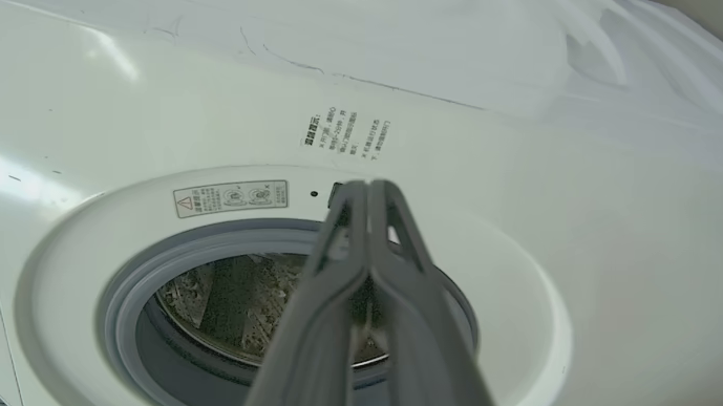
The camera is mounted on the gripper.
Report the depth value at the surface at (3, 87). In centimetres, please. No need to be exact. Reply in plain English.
The depth of the surface at (3, 87) is 29 cm.
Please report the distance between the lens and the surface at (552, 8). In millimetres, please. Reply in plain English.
The surface at (552, 8) is at a depth of 559 mm.
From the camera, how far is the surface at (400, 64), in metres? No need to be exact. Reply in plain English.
The estimated depth of the surface at (400, 64) from the camera is 0.32 m.
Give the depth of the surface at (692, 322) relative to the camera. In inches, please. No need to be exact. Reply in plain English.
The surface at (692, 322) is at a depth of 17 in.
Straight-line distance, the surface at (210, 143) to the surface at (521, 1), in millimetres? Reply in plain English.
Going straight from the surface at (210, 143) to the surface at (521, 1) covers 390 mm.
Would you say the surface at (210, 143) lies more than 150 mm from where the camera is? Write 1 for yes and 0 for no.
1
